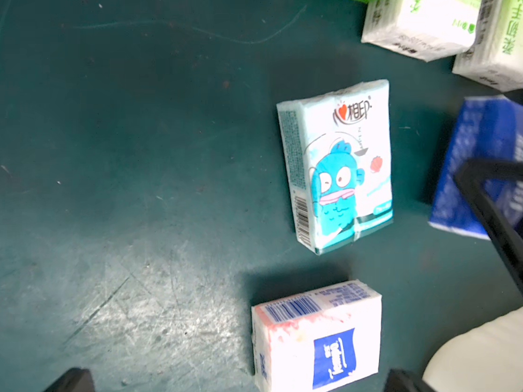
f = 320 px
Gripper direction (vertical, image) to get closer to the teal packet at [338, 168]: up.
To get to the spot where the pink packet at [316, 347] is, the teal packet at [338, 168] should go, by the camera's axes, 0.6 cm to the left, 8.8 cm down and 2.0 cm forward.
